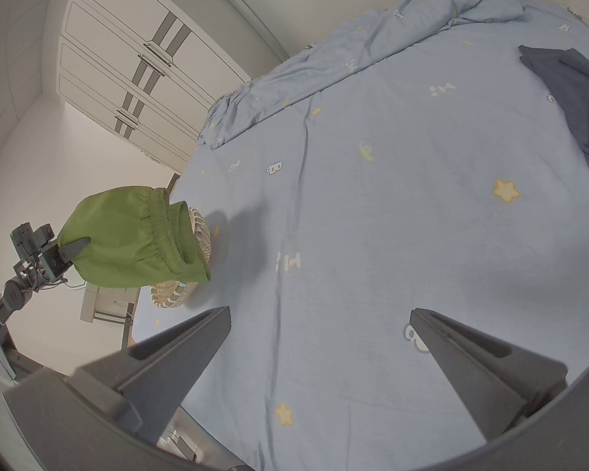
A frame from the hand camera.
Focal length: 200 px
The point at x=357, y=357 or the point at x=236, y=117: which one is nearer the camera? Answer in JSON. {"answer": "point at x=357, y=357"}
Along the viewing direction, how far away is the point at x=250, y=386 in millimeters? Answer in JSON. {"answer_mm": 293}
For this image, determine the depth of the point at x=266, y=285. (Unit: millimeters) Answer in JSON. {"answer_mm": 349}
What depth does the camera see the point at x=353, y=150 at in millimeters? Answer in JSON. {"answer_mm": 332}
